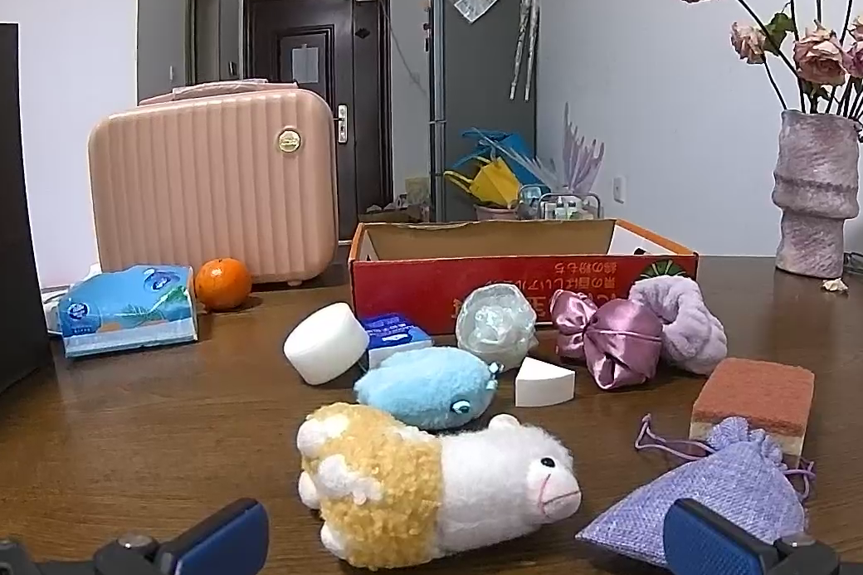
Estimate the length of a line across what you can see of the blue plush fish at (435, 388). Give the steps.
Physical size ≈ 9.1 cm
Opposite edges: (354, 388), (495, 388)
Size in pixels = 495 − 354 = 141 px
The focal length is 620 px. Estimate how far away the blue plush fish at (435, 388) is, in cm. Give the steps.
Distance = focal length × physical size ÷ size in pixels = 620 × 9.1 ÷ 141 = 40.0 cm
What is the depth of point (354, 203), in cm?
493.5
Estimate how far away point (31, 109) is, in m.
2.301
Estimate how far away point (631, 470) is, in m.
0.341
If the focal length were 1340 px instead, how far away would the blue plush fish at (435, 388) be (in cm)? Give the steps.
Distance = focal length × physical size ÷ size in pixels = 1340 × 9.1 ÷ 141 = 86.5 cm
